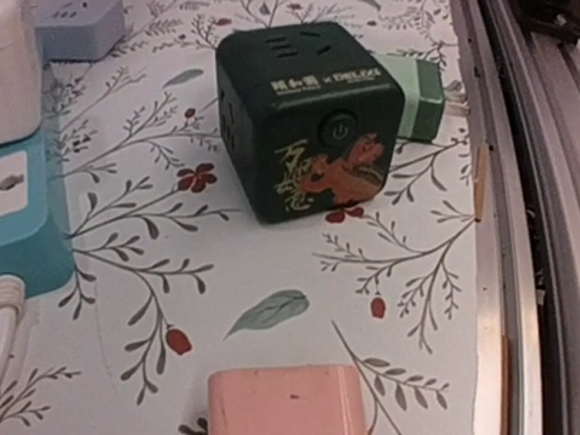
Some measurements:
<question>distance camera pixel (190,163)</question>
<answer>The range from the camera to pixel (190,163) is 0.214 metres.</answer>
<question>distance camera pixel (221,62)</question>
<answer>The range from the camera to pixel (221,62) is 0.178 metres.</answer>
<question>distance camera pixel (472,410)</question>
<answer>The range from the camera to pixel (472,410) is 0.143 metres.</answer>
<question>distance camera pixel (493,314)</question>
<answer>The range from the camera to pixel (493,314) is 0.178 metres.</answer>
<question>distance camera pixel (525,89)</question>
<answer>The range from the camera to pixel (525,89) is 0.284 metres.</answer>
<question>distance camera pixel (567,226)</question>
<answer>The range from the camera to pixel (567,226) is 0.200 metres.</answer>
